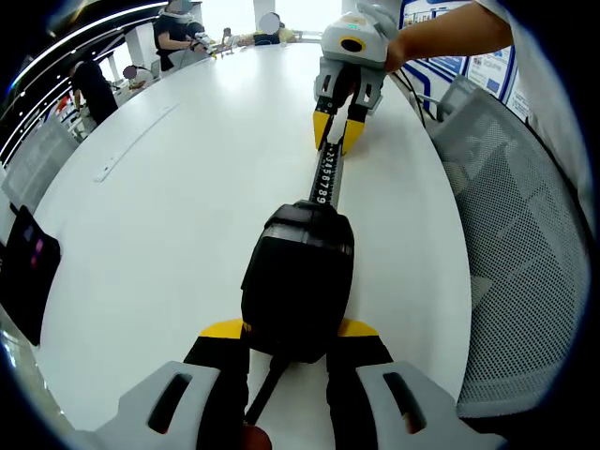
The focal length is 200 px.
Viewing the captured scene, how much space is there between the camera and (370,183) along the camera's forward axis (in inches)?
8.38

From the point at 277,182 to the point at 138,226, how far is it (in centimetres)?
17.7

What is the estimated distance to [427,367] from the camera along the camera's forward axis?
0.109 metres

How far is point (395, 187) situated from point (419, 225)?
0.054 meters

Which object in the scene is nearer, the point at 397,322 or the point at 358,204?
the point at 397,322

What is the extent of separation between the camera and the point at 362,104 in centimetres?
19.6

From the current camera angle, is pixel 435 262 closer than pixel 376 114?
Yes

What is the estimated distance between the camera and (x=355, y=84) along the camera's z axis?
0.709 feet

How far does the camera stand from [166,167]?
0.238m

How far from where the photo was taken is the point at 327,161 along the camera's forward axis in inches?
8.79

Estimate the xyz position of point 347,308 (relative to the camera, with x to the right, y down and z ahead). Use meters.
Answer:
(0.041, 0.064, 0.143)

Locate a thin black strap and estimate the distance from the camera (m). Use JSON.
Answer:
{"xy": [269, 382], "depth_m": 0.109}

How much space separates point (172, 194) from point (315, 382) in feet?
0.806

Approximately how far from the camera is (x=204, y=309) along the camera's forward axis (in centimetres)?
14.2

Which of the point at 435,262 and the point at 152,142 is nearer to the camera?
the point at 435,262

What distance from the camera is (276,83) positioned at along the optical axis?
403 millimetres

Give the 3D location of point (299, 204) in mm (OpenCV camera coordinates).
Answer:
(2, -10, 91)

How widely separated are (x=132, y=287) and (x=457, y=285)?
0.331 metres
